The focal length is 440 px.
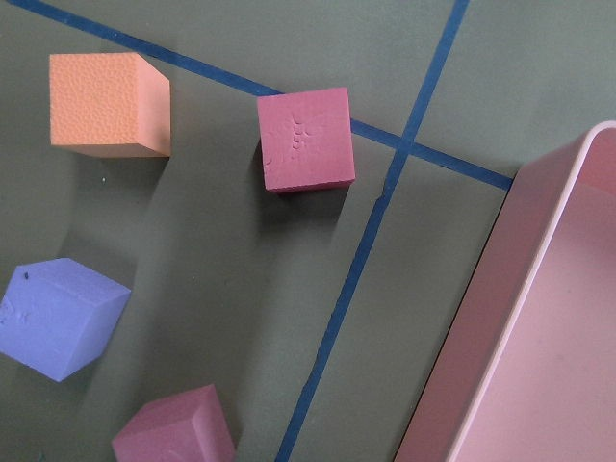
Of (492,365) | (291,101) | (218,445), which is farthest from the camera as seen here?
(218,445)

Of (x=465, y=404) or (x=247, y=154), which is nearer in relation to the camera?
(x=465, y=404)

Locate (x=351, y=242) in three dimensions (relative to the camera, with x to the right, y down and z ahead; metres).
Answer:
(0.033, 0.010, 0.350)

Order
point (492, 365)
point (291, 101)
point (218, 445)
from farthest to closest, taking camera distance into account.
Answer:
point (218, 445) > point (291, 101) > point (492, 365)

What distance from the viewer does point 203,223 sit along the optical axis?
1.162ft

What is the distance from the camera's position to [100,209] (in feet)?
1.17

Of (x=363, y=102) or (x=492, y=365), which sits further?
(x=363, y=102)

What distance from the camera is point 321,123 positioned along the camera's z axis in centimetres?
29.1

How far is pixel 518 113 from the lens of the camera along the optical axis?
13.44 inches

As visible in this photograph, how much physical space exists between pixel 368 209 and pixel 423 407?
0.16m

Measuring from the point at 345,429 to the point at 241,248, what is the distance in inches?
6.55

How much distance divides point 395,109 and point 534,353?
0.22 m

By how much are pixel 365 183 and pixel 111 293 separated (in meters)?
0.21

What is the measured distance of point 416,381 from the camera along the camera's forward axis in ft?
1.15

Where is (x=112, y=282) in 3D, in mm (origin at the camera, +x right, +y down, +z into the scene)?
(-157, 42, 354)

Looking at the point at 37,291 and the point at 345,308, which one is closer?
the point at 37,291

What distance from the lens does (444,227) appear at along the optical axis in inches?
13.64

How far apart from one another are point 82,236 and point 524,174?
1.127 ft

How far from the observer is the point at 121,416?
14.26 inches

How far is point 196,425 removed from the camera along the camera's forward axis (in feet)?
1.00

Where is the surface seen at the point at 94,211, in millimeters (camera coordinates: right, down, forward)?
(-172, -15, 357)

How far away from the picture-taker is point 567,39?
338 millimetres

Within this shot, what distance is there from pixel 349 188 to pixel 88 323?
211 mm
